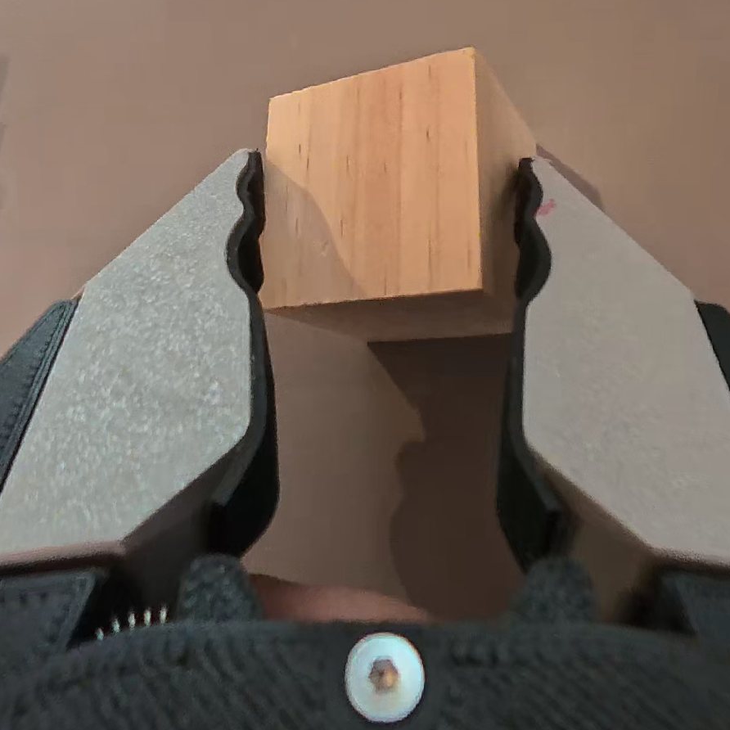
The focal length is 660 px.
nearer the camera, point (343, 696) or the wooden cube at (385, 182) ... point (343, 696)
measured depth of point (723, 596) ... 0.064 m
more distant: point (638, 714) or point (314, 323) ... point (314, 323)
